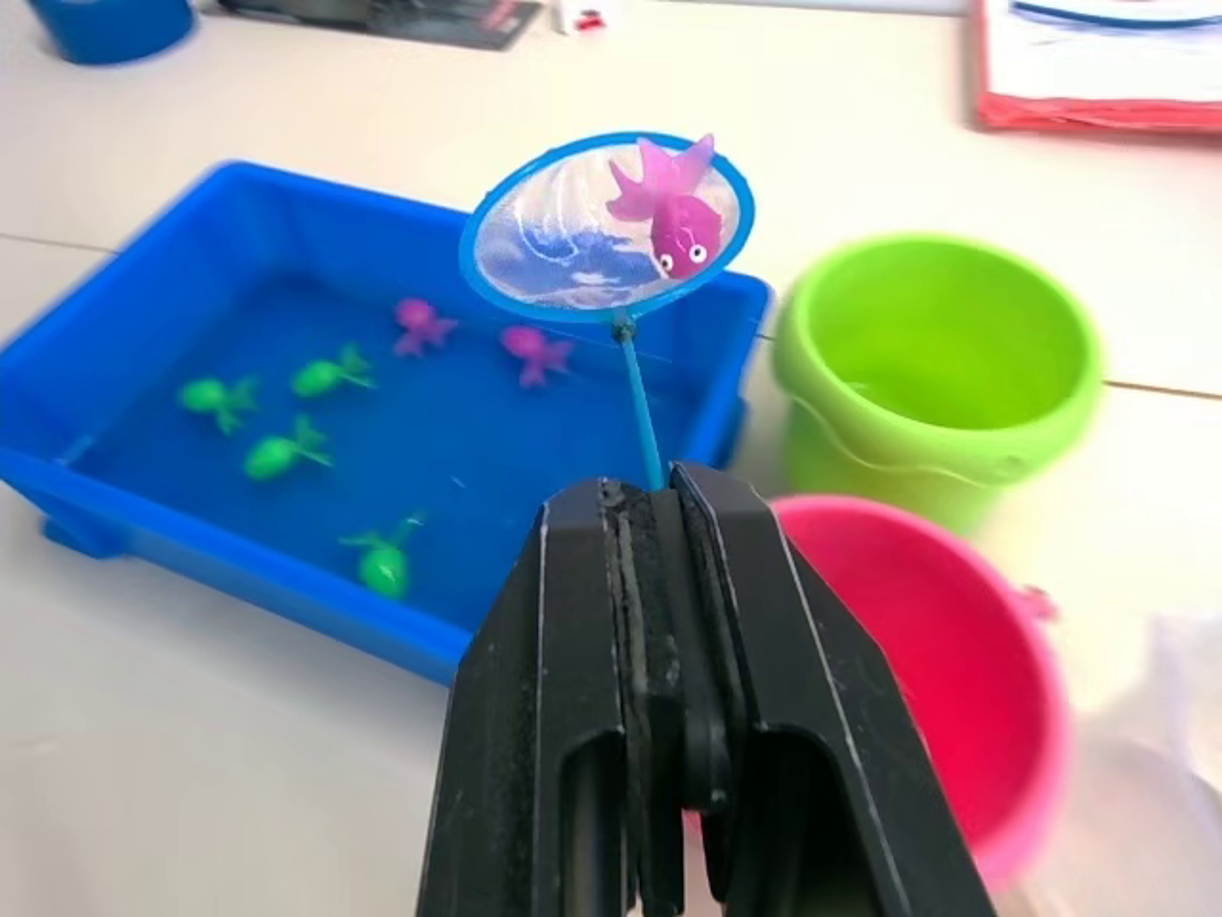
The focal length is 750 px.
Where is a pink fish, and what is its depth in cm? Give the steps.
Location: (684, 234)
Edge pixels: (608, 209), (711, 206)
Span in the image = sqrt((711 - 608)^2 + (209 - 206)^2) = 103 px
True span ≈ 2.8 cm
Distance from the camera = focal length * true span / span in the image = 750 * 2.8 / 103 = 20.4 cm
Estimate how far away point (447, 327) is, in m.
0.381
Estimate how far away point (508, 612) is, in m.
0.067
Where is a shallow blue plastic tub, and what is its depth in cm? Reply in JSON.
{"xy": [270, 268], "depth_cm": 40.9}
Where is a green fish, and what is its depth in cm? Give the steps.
Location: (205, 396)
Edge pixels: (186, 408), (257, 405)
Span in the image = sqrt((257 - 186)^2 + (408 - 405)^2) = 71 px
True span ≈ 3.3 cm
Distance from the camera = focal length * true span / span in the image = 750 * 3.3 / 71 = 34.9 cm
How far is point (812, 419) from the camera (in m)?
0.264
